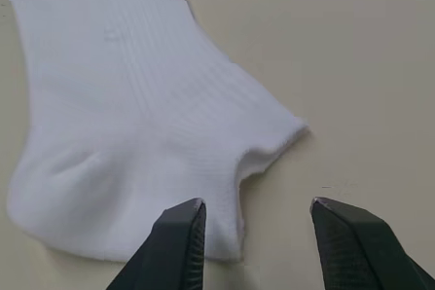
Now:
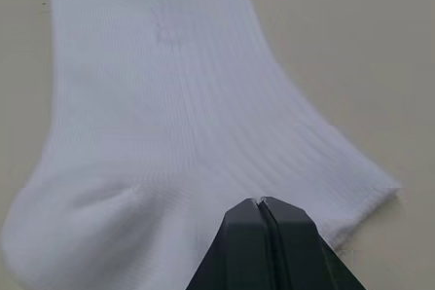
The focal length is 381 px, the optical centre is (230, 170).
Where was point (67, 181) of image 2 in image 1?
[56, 128]
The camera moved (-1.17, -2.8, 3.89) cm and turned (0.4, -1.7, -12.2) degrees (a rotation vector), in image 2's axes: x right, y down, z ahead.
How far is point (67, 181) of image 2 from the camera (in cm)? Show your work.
Same point in image 1: (56, 128)
Lens distortion: small
Corrected for the turn = (56, 128) rotated by (-0.4, 1.7, 12.2) degrees = (82, 97)
Disparity in y = 97 − 181 = -84 px
Pixels from centre = 97 − 170 = -73 px
Depth = (focal length × move down − pixels from centre × move ahead) / disparity = (381 × (-2.8) − (-73) × 3.89) / (-84) = (-1066.8 − (-283.97)) / (-84) = -782.83 / (-84) = 9.3 cm
